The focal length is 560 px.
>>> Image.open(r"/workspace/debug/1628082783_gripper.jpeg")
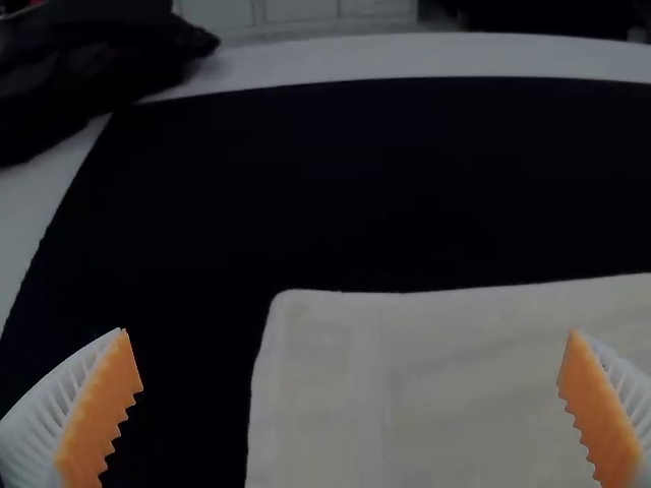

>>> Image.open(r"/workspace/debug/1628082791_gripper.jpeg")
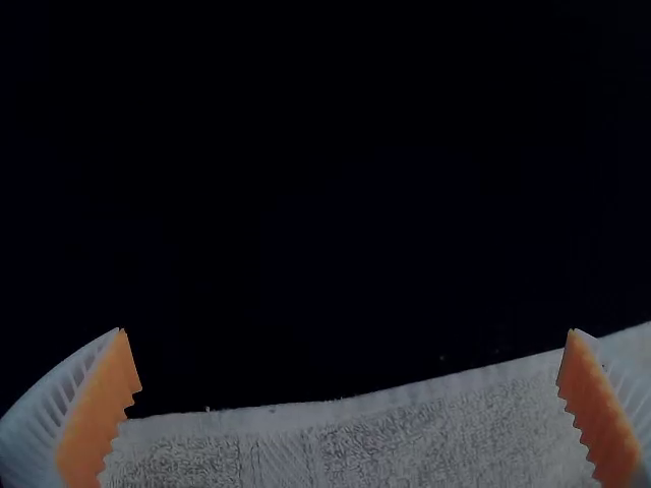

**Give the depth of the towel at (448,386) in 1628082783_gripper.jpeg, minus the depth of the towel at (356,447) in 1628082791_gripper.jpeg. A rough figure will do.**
180 mm

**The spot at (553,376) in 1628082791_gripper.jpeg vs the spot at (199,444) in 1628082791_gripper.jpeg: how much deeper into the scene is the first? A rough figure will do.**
47 mm

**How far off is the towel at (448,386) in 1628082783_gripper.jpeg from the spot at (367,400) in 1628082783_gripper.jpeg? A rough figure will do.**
53 mm

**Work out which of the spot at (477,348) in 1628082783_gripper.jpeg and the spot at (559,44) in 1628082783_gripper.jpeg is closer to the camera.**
The spot at (477,348) in 1628082783_gripper.jpeg

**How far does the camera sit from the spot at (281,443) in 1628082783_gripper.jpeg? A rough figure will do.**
325 mm

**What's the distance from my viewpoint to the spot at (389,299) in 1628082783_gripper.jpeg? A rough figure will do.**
419 mm

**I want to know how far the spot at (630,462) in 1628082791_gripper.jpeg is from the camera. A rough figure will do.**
90 mm

